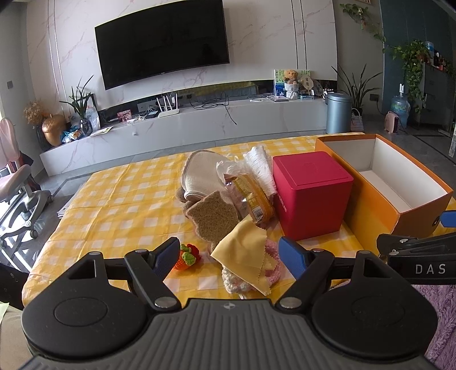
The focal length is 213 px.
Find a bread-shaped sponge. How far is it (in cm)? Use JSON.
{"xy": [214, 216], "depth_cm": 33.4}
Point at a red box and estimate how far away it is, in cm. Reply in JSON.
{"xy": [310, 193], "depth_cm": 31.6}
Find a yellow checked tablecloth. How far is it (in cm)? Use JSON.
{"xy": [119, 195], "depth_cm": 56.3}
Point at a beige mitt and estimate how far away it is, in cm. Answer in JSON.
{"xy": [200, 173], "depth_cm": 42.3}
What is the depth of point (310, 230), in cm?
36.4
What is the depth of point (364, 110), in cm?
209.6
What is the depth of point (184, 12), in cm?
133.7
